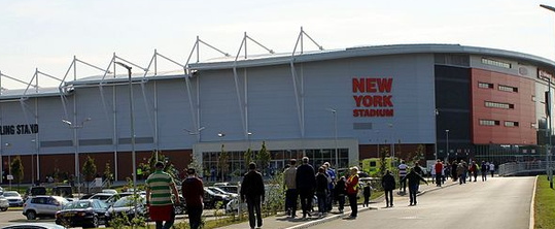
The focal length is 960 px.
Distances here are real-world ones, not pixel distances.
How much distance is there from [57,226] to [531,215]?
13.7 m

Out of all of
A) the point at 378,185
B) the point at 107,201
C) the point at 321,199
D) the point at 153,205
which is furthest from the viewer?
the point at 378,185

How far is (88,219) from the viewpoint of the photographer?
1571 inches

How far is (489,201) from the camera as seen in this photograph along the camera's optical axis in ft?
123

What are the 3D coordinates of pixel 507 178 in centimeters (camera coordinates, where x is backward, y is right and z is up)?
(-7395, 1755, -492)

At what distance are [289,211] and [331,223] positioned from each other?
7.33ft

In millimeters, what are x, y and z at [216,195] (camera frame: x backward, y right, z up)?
(-49829, -3160, -4203)

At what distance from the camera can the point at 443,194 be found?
46759 mm

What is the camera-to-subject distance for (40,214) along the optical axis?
50.0 metres

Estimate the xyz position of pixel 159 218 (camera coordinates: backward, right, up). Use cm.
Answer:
(-1939, -240, -210)

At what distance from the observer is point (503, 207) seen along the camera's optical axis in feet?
107

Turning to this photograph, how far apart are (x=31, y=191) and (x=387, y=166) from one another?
27.8 meters

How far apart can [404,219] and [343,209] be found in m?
4.50

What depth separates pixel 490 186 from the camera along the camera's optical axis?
5602 centimetres

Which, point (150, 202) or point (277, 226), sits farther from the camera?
point (277, 226)

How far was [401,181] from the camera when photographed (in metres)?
49.2

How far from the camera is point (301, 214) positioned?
99.3 ft

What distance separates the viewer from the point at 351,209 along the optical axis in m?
30.1

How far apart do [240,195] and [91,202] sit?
17011 mm

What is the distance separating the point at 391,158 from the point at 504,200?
3072 centimetres

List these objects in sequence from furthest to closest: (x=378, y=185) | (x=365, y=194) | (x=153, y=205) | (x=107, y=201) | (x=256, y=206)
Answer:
(x=378, y=185) → (x=107, y=201) → (x=365, y=194) → (x=256, y=206) → (x=153, y=205)
